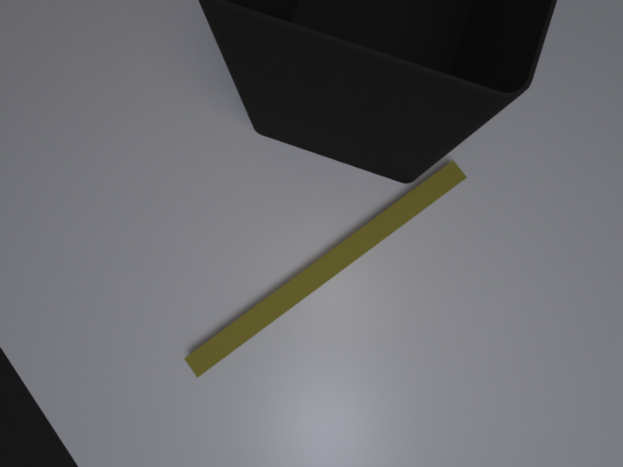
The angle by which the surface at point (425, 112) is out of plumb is 0°.
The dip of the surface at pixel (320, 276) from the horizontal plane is 0°.
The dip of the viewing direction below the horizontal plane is 85°.
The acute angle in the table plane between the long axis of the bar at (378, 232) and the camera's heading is 54°.
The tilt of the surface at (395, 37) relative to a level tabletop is 0°.
